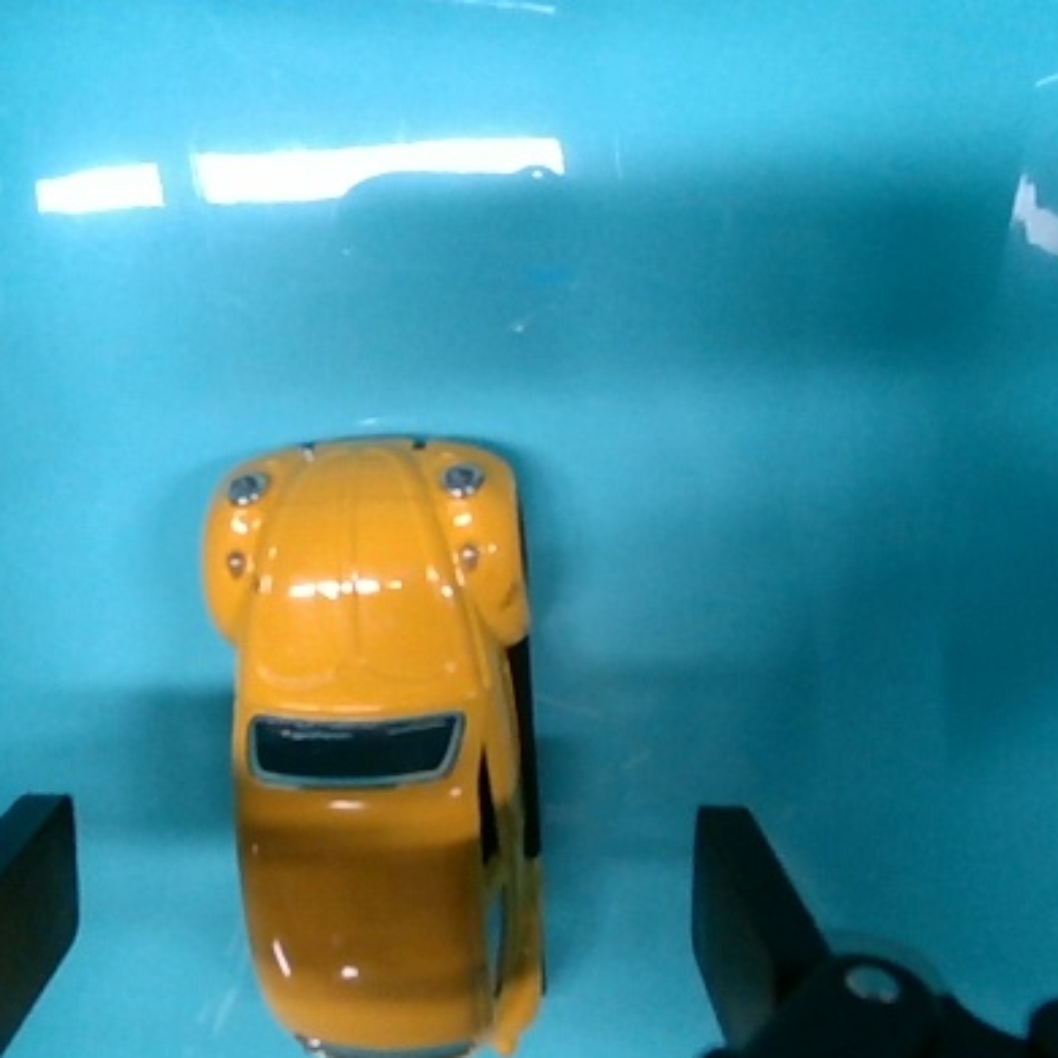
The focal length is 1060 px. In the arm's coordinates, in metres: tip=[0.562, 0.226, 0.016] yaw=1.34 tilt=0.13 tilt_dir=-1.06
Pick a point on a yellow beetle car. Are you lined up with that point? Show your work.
Yellow beetle car: pixel (375, 755)
Where the gripper would land: (387, 864)
Gap right in the picture ~ 0.002 m
Gap up in the picture ~ 0.025 m
Picture right, in the arm's axes = (cos(yaw), sin(yaw)) = (cos(1.34), sin(1.34)) = (0.229, 0.973)
Picture up, in the arm's axes = (-sin(yaw), cos(yaw)) = (-0.973, 0.229)
Move = gap right * picture right + gap up * picture up = 0.002 * (0.229, 0.973) + 0.025 * (-0.973, 0.229) = (-0.024, 0.008) m
Target = tip + move = (0.562, 0.226) + (-0.024, 0.008) = (0.538, 0.234) m
Length of the move = sqrt((-0.024)**2 + 0.008**2) = 0.025 m
Lined up (within 0.02 m)? 0.025 >= 0.02, so no
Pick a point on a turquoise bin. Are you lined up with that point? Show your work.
Turquoise bin: pixel (853, 291)
Where the gripper would land: (387, 864)
Gap right in the picture ~ 0.072 m
Gap up in the picture ~ 0.087 m
Picture right, in the arm's axes = (cos(yaw), sin(yaw)) = (cos(1.34), sin(1.34)) = (0.229, 0.973)
Picture up, in the arm's axes = (-sin(yaw), cos(yaw)) = (-0.973, 0.229)
Move = gap right * picture right + gap up * picture up = 0.072 * (0.229, 0.973) + 0.087 * (-0.973, 0.229) = (-0.068, 0.090) m
Target = tip + move = (0.562, 0.226) + (-0.068, 0.090) = (0.494, 0.316) m
Length of the move = sqrt((-0.068)**2 + 0.090**2) = 0.113 m
Lined up (within 0.02 m)? 0.113 >= 0.02, so no
